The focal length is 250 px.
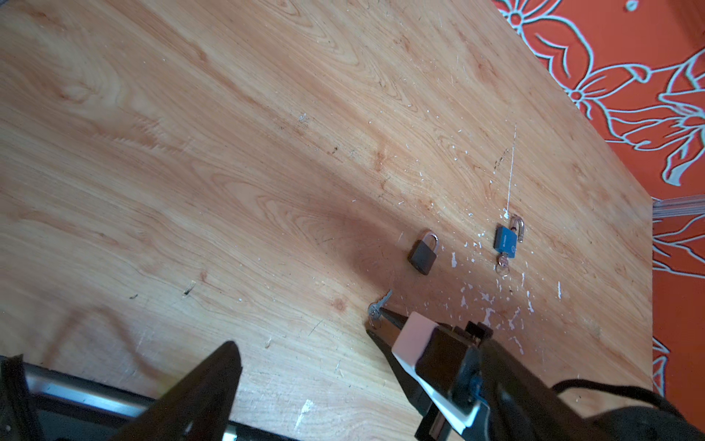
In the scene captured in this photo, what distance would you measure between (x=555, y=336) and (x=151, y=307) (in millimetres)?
559

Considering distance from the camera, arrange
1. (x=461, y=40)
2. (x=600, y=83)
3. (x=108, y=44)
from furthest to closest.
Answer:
(x=600, y=83)
(x=461, y=40)
(x=108, y=44)

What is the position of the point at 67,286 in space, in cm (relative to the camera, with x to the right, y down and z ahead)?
(-21.4, 5.1, 18.1)

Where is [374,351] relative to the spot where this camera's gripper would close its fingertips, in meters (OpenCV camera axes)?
(0.019, 0.095, 0.183)

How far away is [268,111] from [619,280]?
2.525 ft

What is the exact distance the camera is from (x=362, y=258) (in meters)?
0.286

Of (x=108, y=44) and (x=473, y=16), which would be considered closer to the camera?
(x=108, y=44)

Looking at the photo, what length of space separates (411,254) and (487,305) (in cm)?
15.4

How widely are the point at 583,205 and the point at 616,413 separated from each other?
21.02 inches

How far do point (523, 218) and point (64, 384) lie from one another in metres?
0.562

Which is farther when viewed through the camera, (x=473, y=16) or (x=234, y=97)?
(x=473, y=16)

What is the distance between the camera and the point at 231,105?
24.8 centimetres

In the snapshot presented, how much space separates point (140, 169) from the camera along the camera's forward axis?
0.210 m

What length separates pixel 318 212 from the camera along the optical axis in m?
0.271

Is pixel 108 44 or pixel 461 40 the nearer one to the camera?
pixel 108 44

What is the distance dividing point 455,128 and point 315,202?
0.833ft

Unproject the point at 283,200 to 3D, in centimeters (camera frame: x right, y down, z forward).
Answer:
(-7.8, -1.1, 25.8)

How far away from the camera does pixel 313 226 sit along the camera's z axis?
0.267 m

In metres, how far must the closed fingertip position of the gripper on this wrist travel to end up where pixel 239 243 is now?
0.180

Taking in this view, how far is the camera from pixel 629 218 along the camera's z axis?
24.19 inches

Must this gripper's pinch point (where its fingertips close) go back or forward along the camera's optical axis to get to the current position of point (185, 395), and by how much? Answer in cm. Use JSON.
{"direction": "back", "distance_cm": 2.6}

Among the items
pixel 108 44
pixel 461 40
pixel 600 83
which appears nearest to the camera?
pixel 108 44

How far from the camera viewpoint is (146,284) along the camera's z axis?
0.659ft

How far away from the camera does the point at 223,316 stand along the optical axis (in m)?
0.220

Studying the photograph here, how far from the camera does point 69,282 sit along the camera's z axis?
18.2cm

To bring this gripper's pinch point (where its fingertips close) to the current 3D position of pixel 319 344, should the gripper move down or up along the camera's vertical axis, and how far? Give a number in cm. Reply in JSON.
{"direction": "down", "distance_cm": 7.5}

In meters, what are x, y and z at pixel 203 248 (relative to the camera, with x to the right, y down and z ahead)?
(-0.139, 0.030, 0.221)
